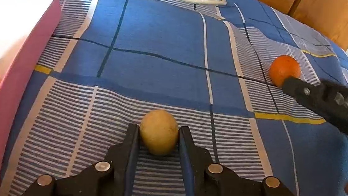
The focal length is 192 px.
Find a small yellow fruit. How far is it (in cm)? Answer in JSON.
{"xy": [159, 138], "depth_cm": 10.8}
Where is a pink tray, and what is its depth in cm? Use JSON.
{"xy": [13, 81], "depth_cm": 9.9}
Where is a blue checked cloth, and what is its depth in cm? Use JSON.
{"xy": [159, 50], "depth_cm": 18.7}
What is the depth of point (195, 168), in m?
0.078
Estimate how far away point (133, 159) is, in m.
0.090
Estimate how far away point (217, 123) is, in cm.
14.4
